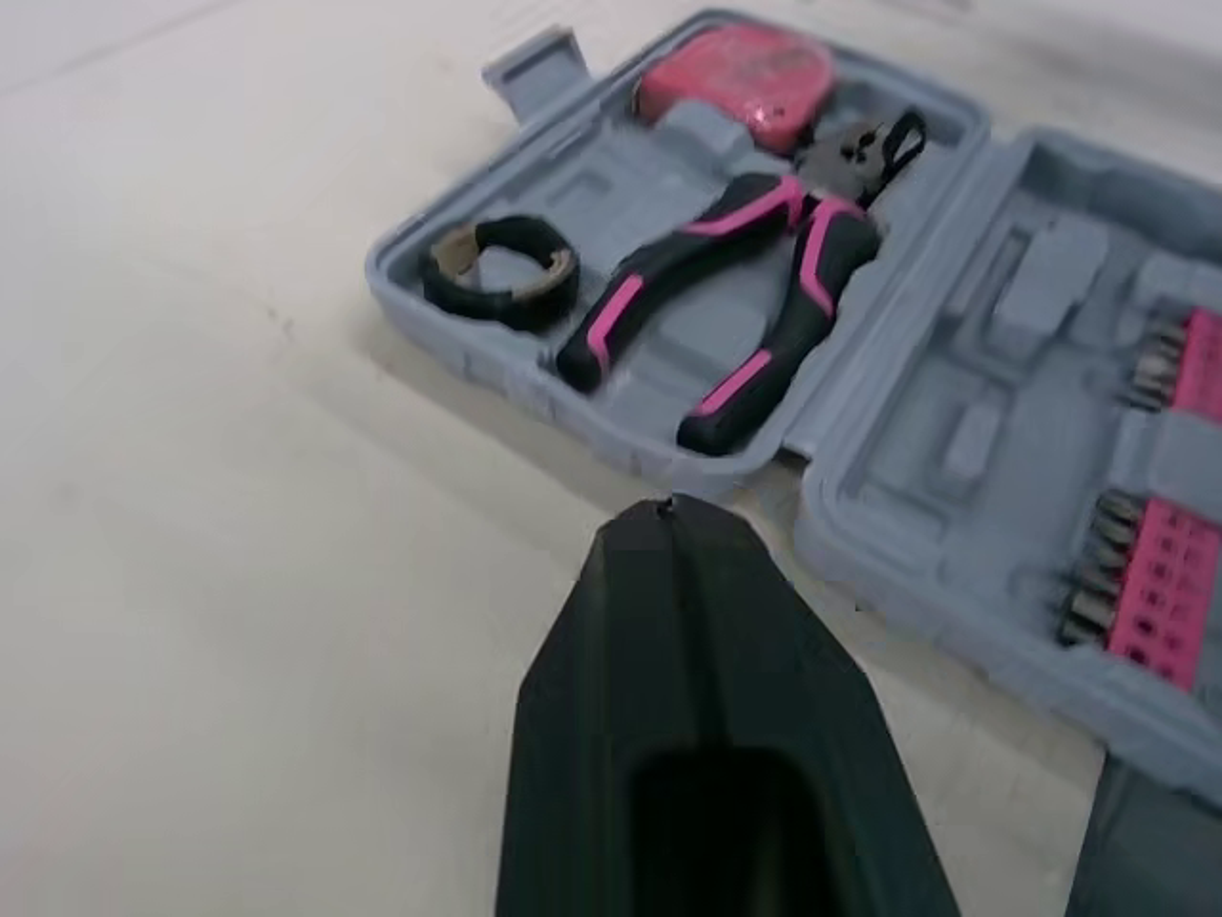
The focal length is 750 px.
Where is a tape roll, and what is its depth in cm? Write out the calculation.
Position in the image: (501, 298)
Opposite edges: (419, 274), (579, 274)
Apparent size = 579 − 419 = 160 px
Real size ≈ 4.3 cm
Distance = focal length × real size / apparent size = 750 × 4.3 / 160 = 20.2 cm
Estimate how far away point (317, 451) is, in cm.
18.5
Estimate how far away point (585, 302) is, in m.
0.209
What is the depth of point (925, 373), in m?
0.199
